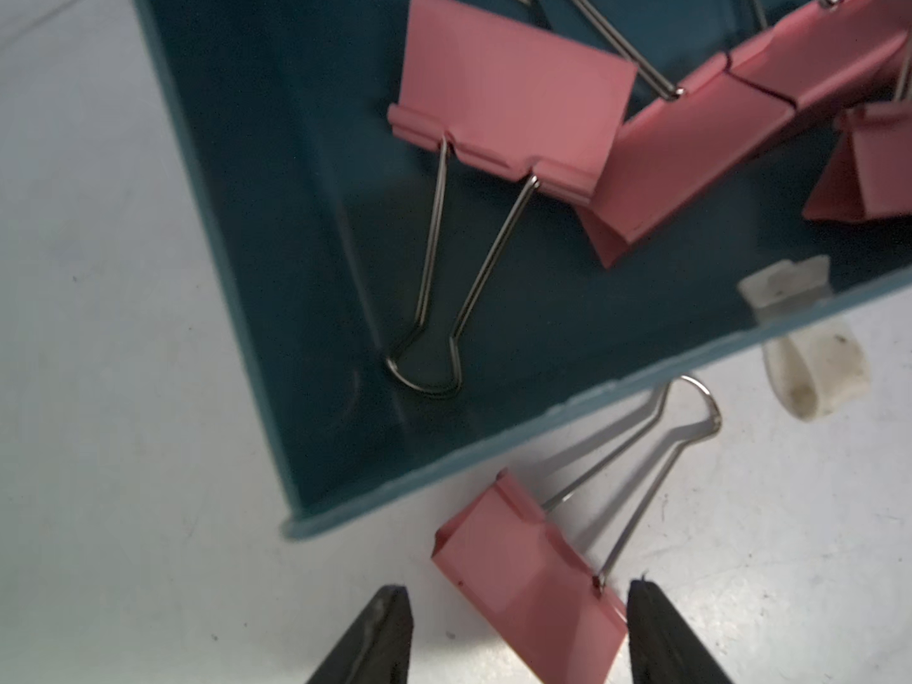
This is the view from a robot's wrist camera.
camera-to-pink clip @ (x=509, y=569) distance (cm): 10
